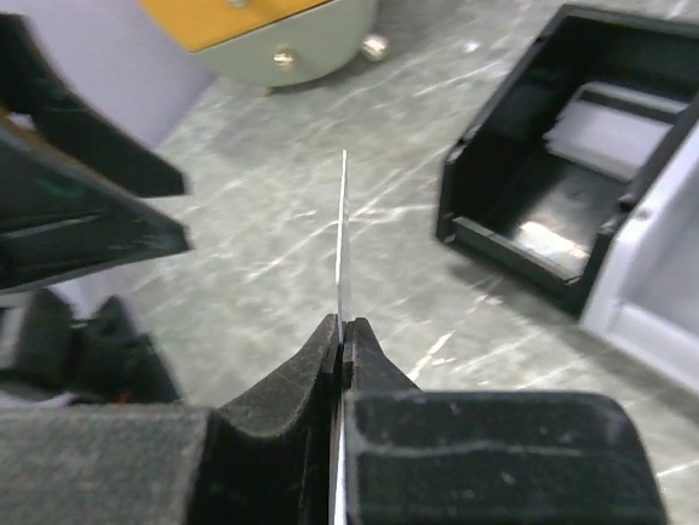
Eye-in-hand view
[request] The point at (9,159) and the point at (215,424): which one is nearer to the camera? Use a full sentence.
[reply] Checking the point at (9,159) against the point at (215,424), the one with less depth is the point at (215,424).
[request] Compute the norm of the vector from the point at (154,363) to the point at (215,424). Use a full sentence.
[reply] The straight-line distance between the point at (154,363) and the point at (215,424) is 50.0 cm.
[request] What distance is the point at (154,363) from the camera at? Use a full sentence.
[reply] The camera sees the point at (154,363) at a depth of 48.7 cm.
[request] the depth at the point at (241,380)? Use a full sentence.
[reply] From the lens, the point at (241,380) is about 42.8 cm away.
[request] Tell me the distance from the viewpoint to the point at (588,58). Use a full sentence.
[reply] In this image, the depth of the point at (588,58) is roughly 34.3 cm.
